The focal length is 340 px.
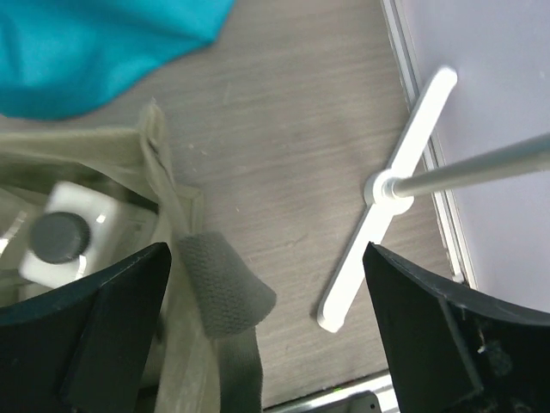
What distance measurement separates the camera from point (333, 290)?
15.98 inches

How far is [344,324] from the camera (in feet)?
1.389

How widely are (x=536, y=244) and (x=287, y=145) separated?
31.7cm

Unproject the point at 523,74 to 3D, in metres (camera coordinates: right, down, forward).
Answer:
(0.271, -0.145, 0.357)

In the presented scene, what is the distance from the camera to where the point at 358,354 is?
16.66 inches

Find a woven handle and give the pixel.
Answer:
(219,288)

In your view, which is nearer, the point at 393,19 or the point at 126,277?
the point at 126,277

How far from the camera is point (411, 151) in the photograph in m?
0.428

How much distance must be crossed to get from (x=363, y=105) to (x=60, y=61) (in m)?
0.349

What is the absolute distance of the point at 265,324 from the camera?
41.1cm

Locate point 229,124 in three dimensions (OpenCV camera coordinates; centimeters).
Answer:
(-5.1, -10.7, 42.1)

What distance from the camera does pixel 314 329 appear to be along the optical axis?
1.372 ft

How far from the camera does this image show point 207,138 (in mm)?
416

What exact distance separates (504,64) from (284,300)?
371mm

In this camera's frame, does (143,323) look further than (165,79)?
No

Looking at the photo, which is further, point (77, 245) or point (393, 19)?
point (393, 19)

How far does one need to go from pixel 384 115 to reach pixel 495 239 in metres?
0.223

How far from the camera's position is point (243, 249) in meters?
0.413
